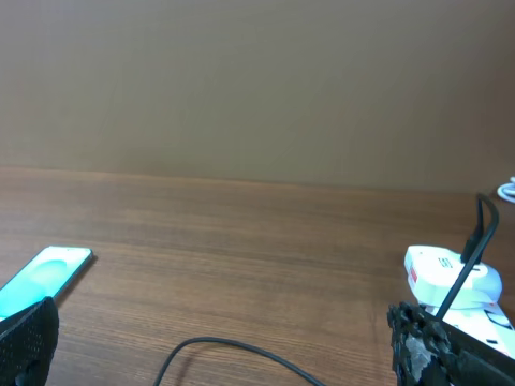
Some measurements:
if the hand moves 0.6 m straight ahead, does it still fall short of the phone located at column 42, row 279 -> No.
Is the phone located at column 42, row 279 leftward or rightward of the gripper? -> Left.
